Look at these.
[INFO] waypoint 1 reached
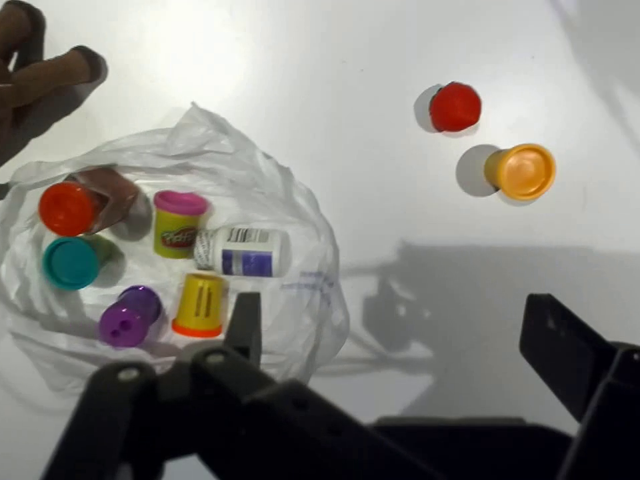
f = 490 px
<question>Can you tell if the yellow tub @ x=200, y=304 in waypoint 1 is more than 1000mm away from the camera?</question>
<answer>no</answer>
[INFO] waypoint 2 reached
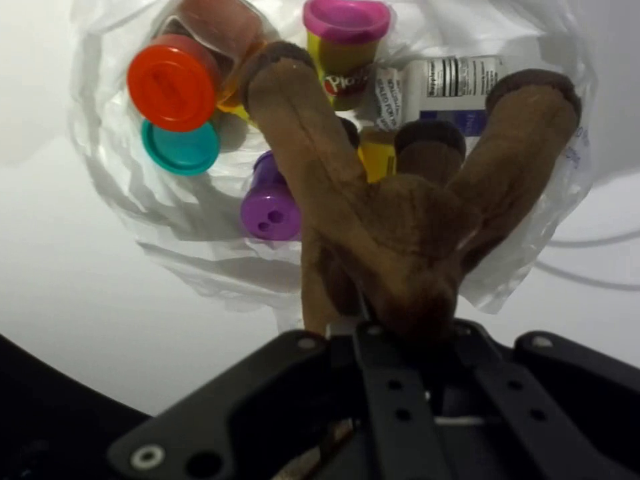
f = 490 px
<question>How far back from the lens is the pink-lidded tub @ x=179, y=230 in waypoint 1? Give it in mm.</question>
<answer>roughly 458mm</answer>
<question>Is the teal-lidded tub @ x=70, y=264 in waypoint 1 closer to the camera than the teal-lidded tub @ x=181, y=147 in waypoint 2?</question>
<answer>no</answer>
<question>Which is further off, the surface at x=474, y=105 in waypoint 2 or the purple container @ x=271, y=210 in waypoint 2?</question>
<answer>the purple container @ x=271, y=210 in waypoint 2</answer>
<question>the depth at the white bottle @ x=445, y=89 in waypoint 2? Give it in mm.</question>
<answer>roughly 291mm</answer>
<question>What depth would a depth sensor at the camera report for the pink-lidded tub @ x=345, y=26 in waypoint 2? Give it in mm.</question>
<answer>roughly 285mm</answer>
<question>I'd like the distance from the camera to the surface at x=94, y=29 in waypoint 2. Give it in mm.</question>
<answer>roughly 282mm</answer>
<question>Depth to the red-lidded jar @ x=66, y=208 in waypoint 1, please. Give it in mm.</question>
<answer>roughly 384mm</answer>
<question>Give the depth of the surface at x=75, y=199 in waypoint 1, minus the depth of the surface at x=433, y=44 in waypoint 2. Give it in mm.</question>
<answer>88mm</answer>
